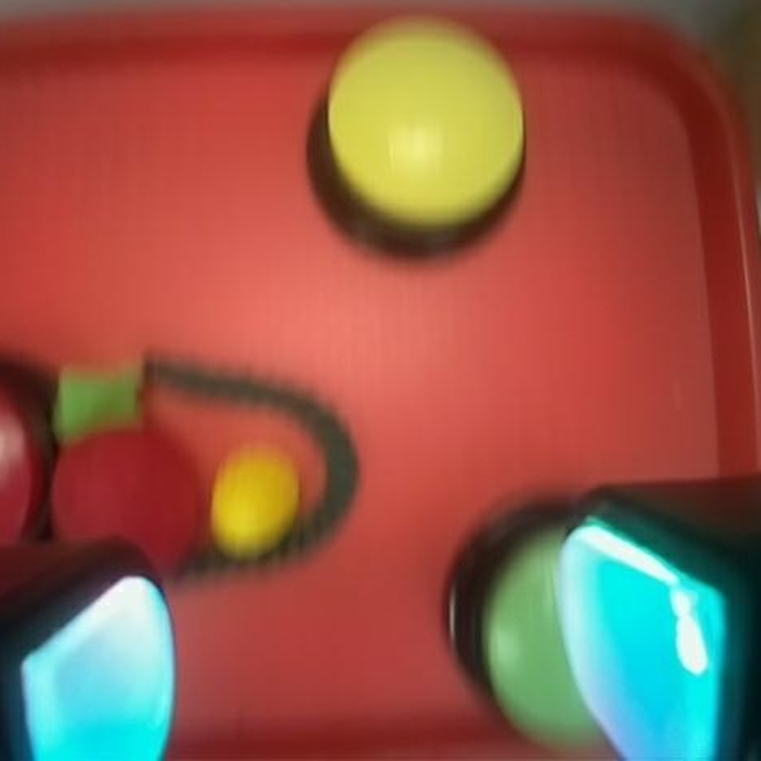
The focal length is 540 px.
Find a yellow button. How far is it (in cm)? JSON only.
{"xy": [423, 95], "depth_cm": 18.5}
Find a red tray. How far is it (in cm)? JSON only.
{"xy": [95, 195], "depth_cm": 21.4}
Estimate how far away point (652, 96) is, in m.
0.231
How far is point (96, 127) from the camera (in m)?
0.216
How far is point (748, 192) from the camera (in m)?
0.217
